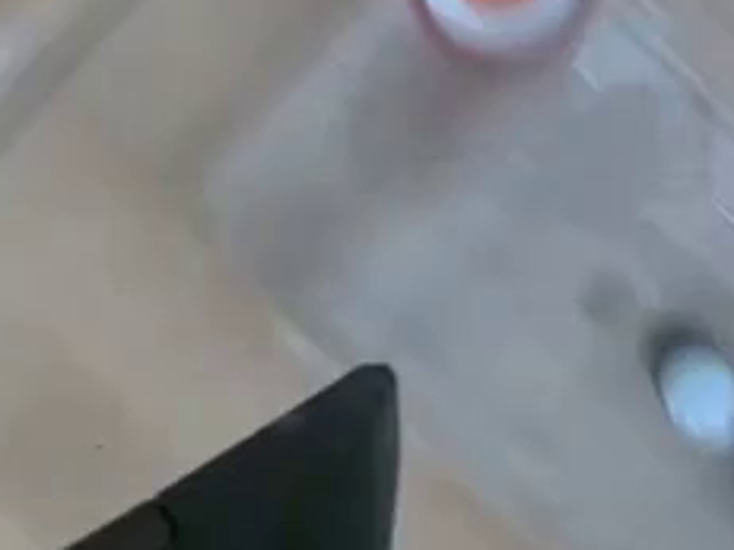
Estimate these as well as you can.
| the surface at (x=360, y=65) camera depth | 0.263 m. |
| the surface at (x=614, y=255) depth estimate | 0.264 m. |
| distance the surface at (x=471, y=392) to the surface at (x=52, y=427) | 0.113 m. |
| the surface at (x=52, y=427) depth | 0.296 m. |
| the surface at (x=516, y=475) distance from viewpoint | 0.280 m. |
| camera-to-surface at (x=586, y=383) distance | 0.272 m. |
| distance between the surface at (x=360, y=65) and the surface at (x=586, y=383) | 0.102 m. |
